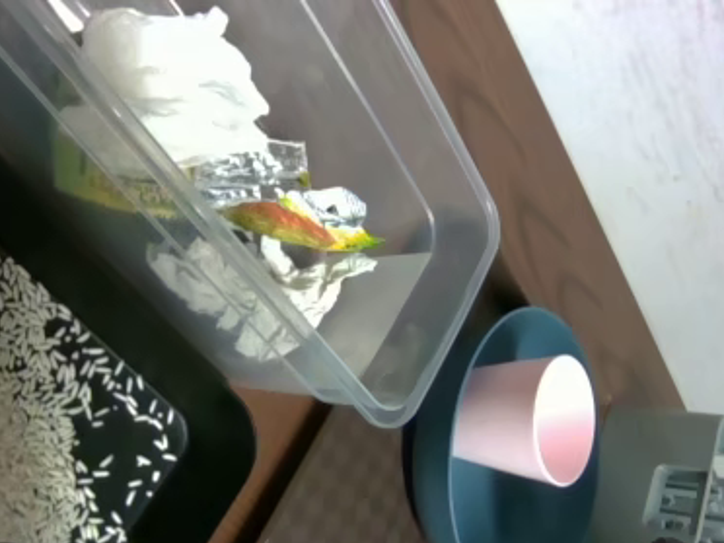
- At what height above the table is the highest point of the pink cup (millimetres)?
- Its top is 88mm up.
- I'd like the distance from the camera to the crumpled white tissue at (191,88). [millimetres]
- I'd estimate 259mm.
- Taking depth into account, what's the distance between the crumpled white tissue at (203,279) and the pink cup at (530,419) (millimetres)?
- Estimated: 203mm.
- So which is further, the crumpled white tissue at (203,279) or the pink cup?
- The pink cup is the more distant one.
